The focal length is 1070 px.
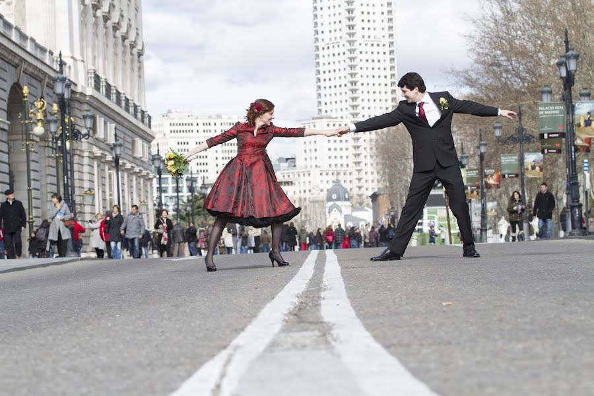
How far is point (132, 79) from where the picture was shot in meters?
68.3

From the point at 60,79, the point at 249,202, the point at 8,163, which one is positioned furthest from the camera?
the point at 8,163

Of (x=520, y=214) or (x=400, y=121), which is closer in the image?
(x=400, y=121)

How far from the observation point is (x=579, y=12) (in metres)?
40.9

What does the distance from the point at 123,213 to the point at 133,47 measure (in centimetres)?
1439

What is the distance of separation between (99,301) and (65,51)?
40.9m

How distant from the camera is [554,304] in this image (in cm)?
604

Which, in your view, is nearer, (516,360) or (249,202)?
(516,360)

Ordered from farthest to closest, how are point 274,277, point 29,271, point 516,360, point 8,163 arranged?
point 8,163 → point 29,271 → point 274,277 → point 516,360

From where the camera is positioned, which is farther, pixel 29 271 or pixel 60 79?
pixel 60 79

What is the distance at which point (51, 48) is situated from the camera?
1873 inches

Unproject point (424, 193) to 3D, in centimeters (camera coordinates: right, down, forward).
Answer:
(143, -6, 1197)

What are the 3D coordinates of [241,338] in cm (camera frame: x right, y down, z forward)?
(-26, 65, 495)

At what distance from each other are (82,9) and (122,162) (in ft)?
32.9

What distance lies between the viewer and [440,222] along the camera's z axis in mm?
77188

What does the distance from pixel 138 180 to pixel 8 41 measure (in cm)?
3137

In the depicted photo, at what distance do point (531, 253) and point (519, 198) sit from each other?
1578cm

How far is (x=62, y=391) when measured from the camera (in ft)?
12.8

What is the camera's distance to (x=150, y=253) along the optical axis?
66.4m

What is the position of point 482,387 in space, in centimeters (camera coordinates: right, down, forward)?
(60, 61, 345)

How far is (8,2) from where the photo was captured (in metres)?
44.4

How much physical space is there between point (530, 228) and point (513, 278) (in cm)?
3702

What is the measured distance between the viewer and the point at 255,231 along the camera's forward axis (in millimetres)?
43094
